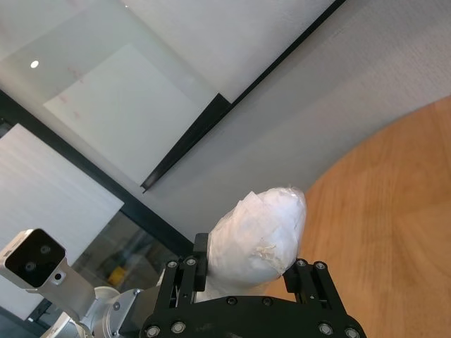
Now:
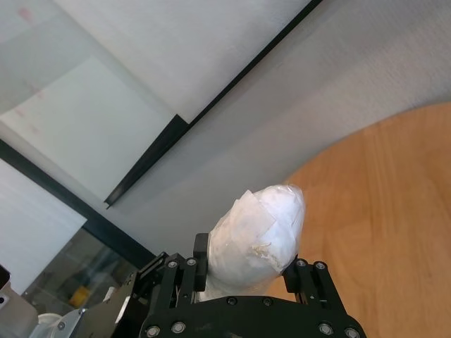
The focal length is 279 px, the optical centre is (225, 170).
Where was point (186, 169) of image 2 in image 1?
[225, 152]
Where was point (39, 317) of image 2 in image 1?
[95, 290]
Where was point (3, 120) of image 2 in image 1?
[47, 107]
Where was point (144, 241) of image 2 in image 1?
[178, 226]
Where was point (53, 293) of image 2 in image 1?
[94, 271]
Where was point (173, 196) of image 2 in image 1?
[210, 181]
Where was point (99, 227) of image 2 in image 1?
[135, 210]
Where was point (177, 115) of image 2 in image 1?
[219, 95]
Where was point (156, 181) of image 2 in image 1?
[193, 165]
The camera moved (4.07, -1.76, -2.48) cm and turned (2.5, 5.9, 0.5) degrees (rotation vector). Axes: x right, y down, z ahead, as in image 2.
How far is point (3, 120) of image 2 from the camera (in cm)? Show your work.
In image 1: (47, 107)
Lens distortion: small
Corrected for the turn = (47, 107) rotated by (-2.5, -5.9, -0.5) degrees = (5, 117)
Parallax in y = 117 - 120 = -3 px, too small to triangulate
Estimated depth ~ 167.5 cm
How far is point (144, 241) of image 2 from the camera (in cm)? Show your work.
In image 1: (178, 226)
Lens distortion: small
Corrected for the turn = (178, 226) rotated by (-2.5, -5.9, -0.5) degrees = (148, 241)
Parallax in x = 148 - 144 = 4 px, too small to triangulate
Estimated depth ~ 223.8 cm
